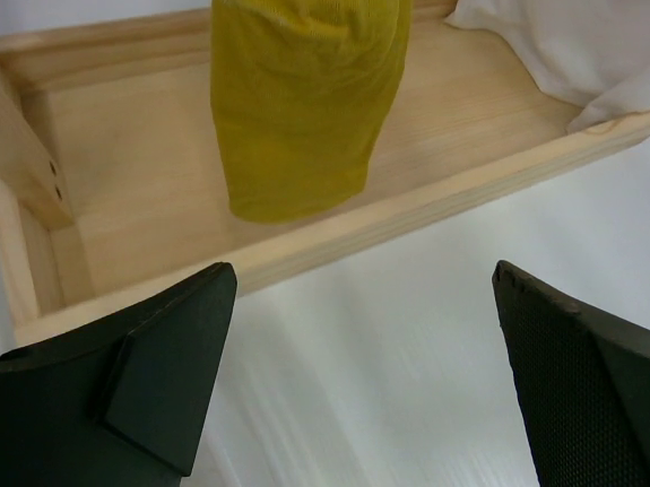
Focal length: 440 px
In the picture, would the mustard yellow sock be moved right or left to get to the white cloth bag located at (x=607, y=23)?
right

Does sliding the white cloth bag located at (x=607, y=23) across to the mustard yellow sock bring it closer to the camera or take it farther from the camera?
closer

